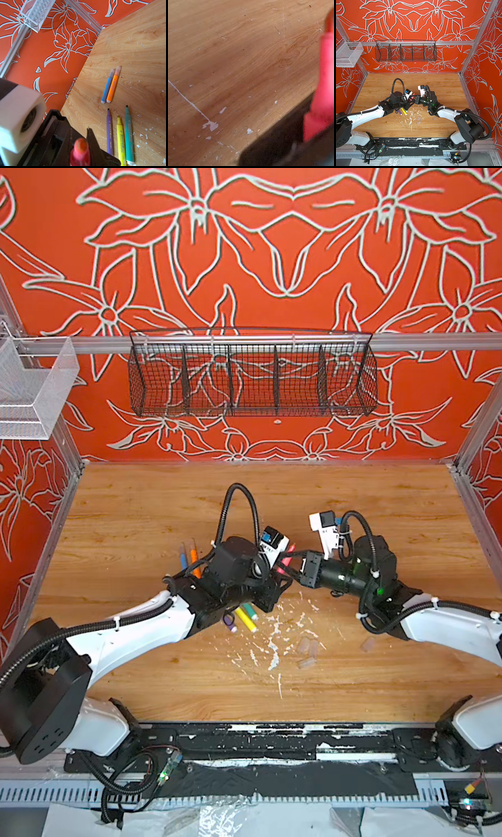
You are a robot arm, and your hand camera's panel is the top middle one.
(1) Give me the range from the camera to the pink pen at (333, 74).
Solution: roughly 2.0 inches
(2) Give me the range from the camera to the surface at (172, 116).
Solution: roughly 10.1 inches
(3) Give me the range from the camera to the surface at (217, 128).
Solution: roughly 9.7 inches
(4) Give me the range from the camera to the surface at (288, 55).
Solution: roughly 11.5 inches
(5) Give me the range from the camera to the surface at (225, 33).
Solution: roughly 12.3 inches
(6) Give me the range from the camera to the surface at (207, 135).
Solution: roughly 9.6 inches
